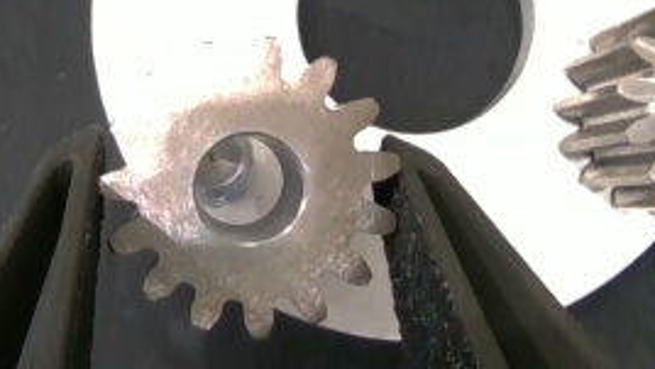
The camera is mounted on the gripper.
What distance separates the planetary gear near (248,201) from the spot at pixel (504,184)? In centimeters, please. 7.7cm.
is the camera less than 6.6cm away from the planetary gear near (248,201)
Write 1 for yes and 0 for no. 0
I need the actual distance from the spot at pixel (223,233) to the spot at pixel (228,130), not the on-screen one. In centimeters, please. 1.4cm.
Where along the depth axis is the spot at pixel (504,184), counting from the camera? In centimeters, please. 17.4cm.
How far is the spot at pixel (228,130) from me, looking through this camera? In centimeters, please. 10.6cm.
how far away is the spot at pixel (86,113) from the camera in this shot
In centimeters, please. 17.0cm.
